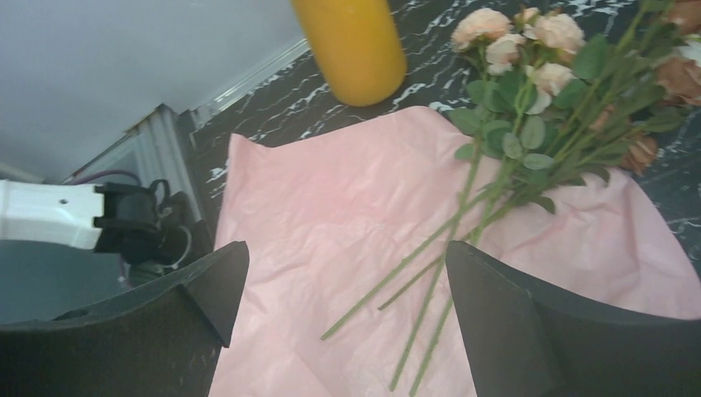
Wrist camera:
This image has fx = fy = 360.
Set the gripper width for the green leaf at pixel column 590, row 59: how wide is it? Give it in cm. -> 2.9
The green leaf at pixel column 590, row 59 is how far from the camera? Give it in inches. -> 15.1
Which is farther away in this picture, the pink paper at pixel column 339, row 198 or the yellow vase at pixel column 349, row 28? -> pink paper
